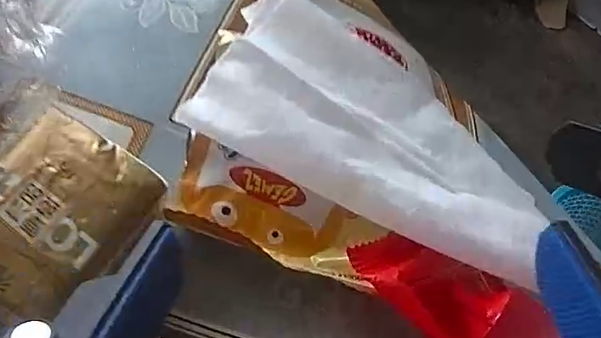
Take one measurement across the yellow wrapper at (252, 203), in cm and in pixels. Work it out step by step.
Actual span ≈ 6.2 cm
Opposite edges: (181, 175), (354, 245)
Span in the image = √((354 - 181)² + (245 - 175)²) = 187 px
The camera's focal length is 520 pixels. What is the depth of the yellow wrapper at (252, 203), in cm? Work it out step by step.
Distance = focal length × actual span / span in the image = 520 × 6.2 / 187 = 17.2 cm
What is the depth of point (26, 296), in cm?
11.2
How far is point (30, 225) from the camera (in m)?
0.12
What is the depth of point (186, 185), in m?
0.17
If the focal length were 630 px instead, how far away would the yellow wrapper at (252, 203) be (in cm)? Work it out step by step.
Distance = focal length × actual span / span in the image = 630 × 6.2 / 187 = 20.9 cm
